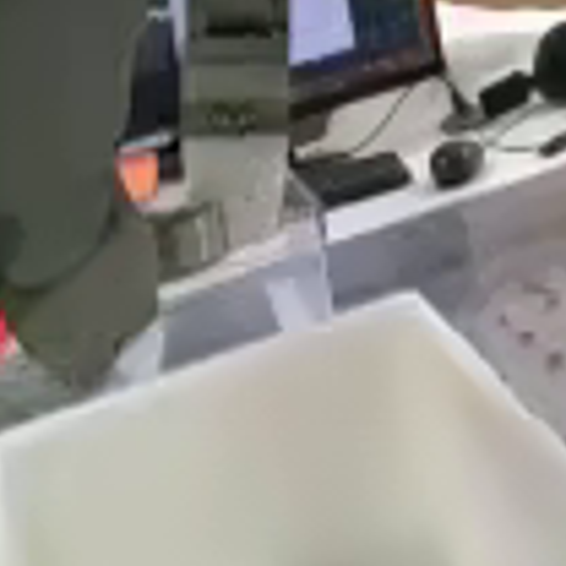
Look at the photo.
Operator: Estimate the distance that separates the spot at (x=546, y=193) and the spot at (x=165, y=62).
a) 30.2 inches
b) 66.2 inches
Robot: a
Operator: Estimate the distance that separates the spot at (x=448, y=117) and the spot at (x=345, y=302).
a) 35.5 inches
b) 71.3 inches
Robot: a
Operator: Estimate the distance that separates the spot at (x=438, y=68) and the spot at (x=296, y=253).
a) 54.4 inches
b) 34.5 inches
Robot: b
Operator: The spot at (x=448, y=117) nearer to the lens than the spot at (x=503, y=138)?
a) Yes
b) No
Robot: b
